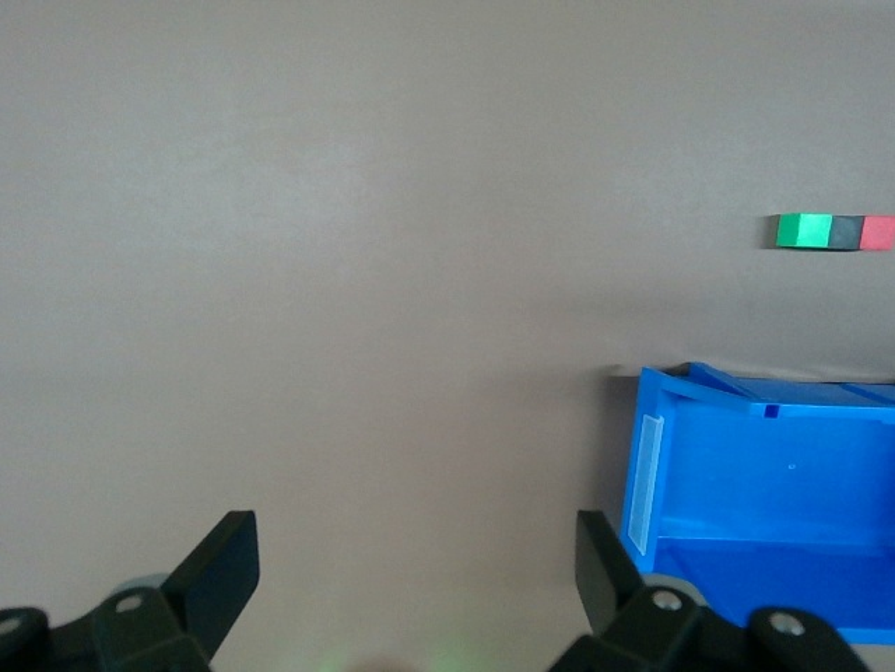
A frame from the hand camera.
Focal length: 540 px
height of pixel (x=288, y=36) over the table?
0.0 centimetres
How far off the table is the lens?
61.0 centimetres
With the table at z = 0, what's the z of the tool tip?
46.1 centimetres
